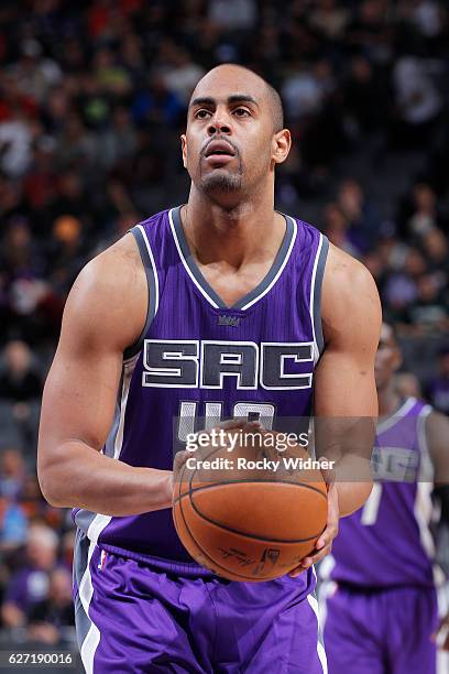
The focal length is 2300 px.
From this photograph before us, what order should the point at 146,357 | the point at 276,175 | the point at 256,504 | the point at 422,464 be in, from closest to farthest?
1. the point at 256,504
2. the point at 146,357
3. the point at 422,464
4. the point at 276,175

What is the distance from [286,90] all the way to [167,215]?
21.3 m

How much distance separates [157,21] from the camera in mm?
31519

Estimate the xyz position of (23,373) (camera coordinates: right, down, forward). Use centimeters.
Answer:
(-195, 36, 2239)

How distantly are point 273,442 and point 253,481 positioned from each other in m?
0.13

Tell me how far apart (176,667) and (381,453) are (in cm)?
450

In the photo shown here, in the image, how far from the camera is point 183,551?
280 inches

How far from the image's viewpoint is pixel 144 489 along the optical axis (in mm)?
6321

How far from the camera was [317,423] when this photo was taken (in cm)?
732

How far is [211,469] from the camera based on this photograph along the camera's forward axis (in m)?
6.00

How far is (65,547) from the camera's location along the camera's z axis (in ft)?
58.5

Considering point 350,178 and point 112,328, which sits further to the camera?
point 350,178

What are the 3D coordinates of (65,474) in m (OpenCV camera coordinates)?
(-0.46, 0.40, 6.66)

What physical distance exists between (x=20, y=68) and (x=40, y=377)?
27.8 ft

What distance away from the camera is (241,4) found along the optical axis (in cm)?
3140

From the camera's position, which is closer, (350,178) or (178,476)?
(178,476)

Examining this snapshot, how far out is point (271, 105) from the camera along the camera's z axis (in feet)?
24.7

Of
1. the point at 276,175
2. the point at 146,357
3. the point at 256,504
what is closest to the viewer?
the point at 256,504

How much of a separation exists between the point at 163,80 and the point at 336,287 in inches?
870

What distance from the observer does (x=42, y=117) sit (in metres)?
29.0

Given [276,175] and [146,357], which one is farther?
[276,175]

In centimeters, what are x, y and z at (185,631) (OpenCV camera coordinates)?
(-12, 88, 685)

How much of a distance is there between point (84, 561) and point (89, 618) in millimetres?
446
